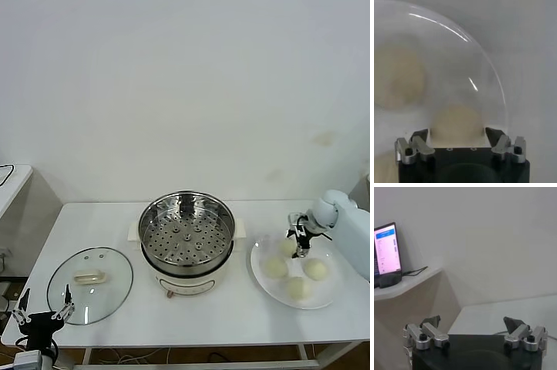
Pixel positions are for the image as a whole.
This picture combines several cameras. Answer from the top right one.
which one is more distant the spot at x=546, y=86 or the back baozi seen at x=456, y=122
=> the spot at x=546, y=86
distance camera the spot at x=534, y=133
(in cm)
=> 30cm
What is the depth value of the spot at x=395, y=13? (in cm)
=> 20cm
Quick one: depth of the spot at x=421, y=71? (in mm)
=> 224mm
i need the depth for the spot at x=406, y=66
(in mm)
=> 217mm
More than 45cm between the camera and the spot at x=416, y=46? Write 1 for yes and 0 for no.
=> 0
